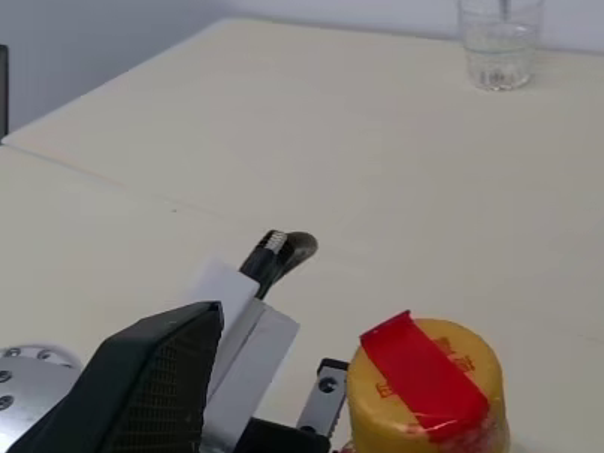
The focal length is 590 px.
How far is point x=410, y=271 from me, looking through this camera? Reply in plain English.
The camera is 40.1 cm from point x=410, y=271.
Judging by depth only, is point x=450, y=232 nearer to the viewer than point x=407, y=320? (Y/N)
N
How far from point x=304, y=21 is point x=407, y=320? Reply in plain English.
Roughly 77.5 cm in a straight line.
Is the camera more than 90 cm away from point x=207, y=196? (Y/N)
N
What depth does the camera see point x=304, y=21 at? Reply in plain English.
83.2 cm, roughly.
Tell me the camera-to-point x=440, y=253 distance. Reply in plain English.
It's about 41.0 cm away.
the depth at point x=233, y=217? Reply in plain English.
Roughly 49.6 cm.
